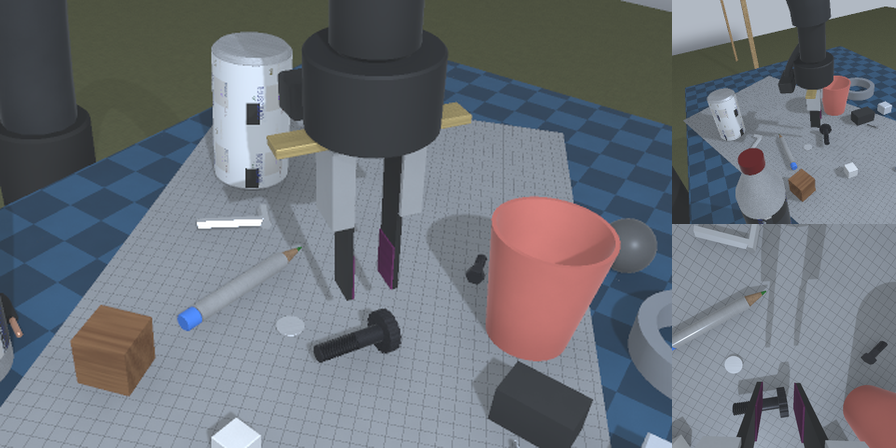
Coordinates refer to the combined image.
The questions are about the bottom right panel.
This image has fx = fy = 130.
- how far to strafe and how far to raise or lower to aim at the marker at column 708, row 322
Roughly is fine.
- 67 mm left and 61 mm up
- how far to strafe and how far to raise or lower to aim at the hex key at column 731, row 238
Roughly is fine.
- 45 mm left and 141 mm up
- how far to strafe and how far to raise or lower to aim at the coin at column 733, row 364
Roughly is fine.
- 48 mm left and 17 mm up
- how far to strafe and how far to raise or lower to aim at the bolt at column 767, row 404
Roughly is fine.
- 10 mm left and 20 mm down
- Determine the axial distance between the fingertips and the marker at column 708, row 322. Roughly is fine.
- 22 mm
